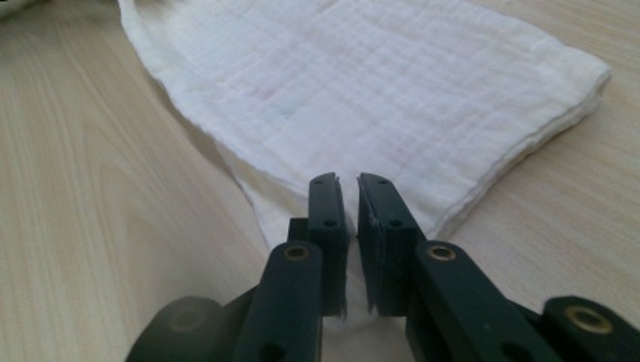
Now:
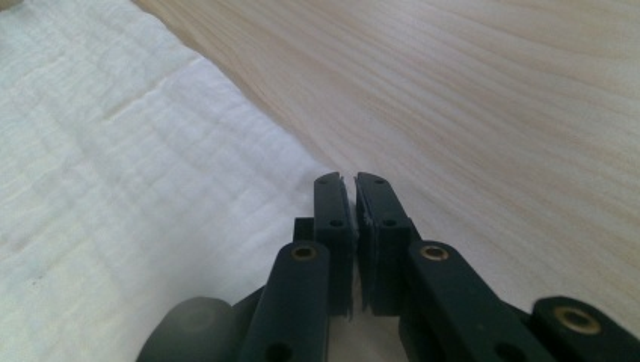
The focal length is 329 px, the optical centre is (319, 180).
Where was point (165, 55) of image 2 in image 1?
out of view
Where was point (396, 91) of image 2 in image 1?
out of view
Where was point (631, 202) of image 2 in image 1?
out of view
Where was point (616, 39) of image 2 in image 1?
out of view
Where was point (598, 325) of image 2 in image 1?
on the gripper
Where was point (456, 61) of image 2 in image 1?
out of view
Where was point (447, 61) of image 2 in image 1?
out of view
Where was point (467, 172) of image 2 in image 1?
[605, 30]
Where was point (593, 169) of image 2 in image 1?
out of view
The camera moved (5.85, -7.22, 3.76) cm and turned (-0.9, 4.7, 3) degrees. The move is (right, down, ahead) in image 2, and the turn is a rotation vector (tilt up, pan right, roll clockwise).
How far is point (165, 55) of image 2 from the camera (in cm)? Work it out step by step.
Same point in image 1: out of view, so can't triangulate
Depth ≈ 17.7 cm
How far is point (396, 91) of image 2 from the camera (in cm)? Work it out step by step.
Same point in image 1: out of view, so can't triangulate
Depth ≈ 13.8 cm
